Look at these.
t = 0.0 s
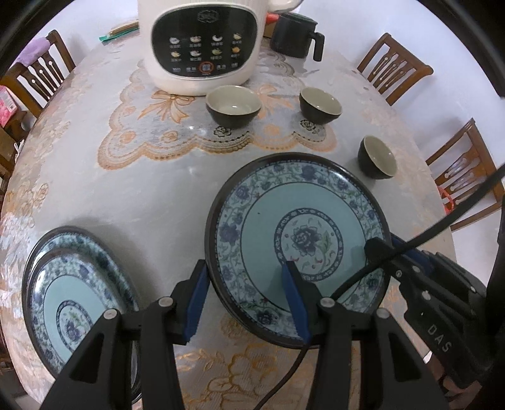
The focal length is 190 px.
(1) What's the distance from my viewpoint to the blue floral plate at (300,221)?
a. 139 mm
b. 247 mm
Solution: a
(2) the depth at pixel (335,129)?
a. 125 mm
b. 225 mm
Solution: b
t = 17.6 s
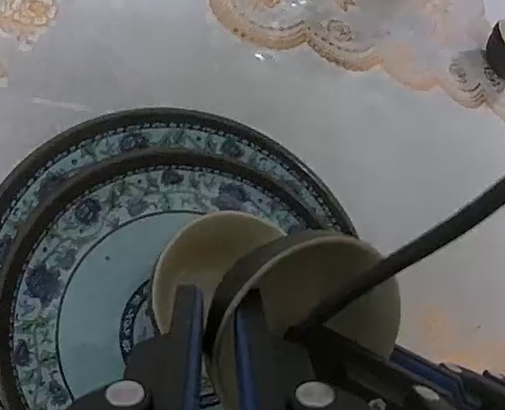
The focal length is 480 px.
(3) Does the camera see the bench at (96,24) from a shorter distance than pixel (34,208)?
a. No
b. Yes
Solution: a
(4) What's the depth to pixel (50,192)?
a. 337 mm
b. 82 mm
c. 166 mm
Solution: c
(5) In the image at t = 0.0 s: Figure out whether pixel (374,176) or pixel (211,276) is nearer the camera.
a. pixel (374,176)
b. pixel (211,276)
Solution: b
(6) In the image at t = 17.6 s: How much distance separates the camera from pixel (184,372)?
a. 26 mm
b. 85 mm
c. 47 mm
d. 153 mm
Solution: b
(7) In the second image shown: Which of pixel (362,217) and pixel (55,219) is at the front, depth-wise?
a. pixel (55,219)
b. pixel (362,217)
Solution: a
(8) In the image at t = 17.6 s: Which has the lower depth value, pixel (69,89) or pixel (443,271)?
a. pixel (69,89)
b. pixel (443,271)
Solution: a
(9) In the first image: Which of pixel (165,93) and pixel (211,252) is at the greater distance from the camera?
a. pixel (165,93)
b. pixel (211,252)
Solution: a
